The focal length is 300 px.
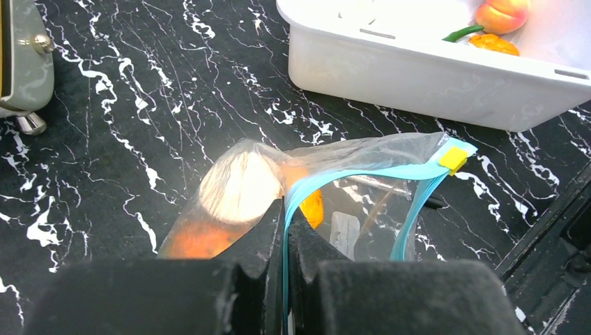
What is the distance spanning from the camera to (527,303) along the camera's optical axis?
0.36 m

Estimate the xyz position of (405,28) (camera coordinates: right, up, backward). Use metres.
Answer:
(0.199, 0.242, -0.512)

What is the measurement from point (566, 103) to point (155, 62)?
0.54 meters

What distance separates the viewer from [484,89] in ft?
1.18

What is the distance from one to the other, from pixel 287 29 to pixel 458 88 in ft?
0.90

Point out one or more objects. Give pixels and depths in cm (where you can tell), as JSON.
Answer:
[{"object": "blue-teal zipper", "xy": [362, 173]}, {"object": "yellow slider", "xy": [454, 159], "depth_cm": 12.3}]

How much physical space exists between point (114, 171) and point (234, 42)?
25.6cm

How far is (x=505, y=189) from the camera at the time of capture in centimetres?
41.5

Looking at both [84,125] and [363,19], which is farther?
[363,19]

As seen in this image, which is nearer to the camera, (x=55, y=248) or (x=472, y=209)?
(x=55, y=248)

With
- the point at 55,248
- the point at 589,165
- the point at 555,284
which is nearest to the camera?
the point at 55,248

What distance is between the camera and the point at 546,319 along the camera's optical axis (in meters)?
0.35

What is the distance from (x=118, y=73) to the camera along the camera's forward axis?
1.363ft

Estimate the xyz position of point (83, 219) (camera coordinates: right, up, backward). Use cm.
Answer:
(-23.2, -5.5, -33.4)

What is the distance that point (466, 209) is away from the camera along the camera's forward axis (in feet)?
1.29

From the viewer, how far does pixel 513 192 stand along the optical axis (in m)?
0.41

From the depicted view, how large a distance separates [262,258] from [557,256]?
47.4 centimetres

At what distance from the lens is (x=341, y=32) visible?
0.970 feet
